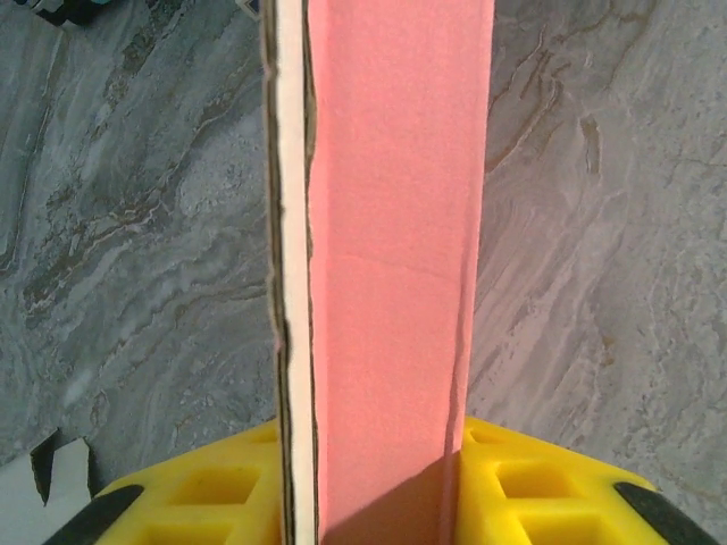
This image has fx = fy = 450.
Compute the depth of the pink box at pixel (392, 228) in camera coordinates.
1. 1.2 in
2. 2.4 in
2

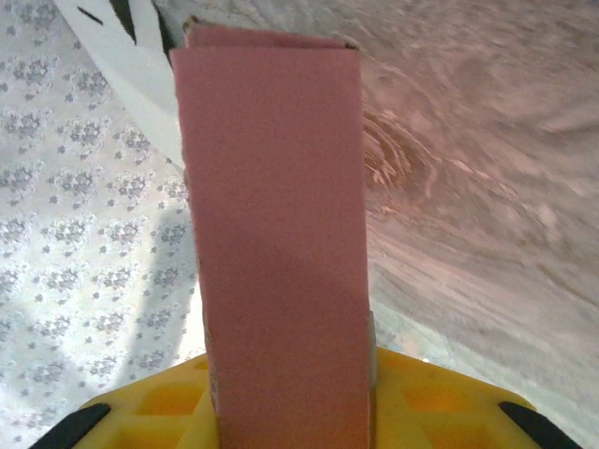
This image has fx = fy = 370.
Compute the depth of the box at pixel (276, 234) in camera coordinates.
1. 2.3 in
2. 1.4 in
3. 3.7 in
1

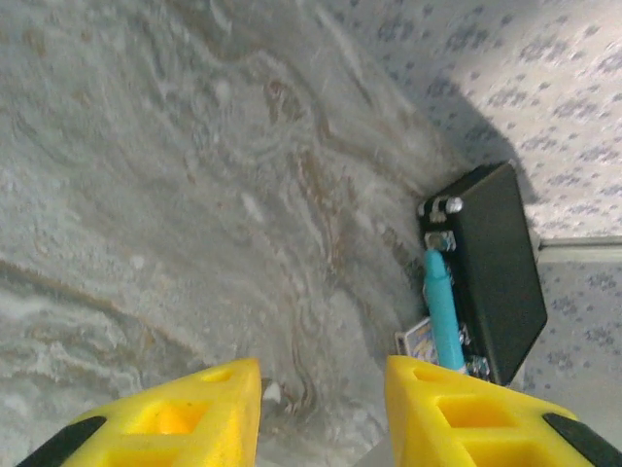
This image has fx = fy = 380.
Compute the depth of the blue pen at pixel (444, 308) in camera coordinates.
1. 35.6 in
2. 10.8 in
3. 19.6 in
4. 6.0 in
3

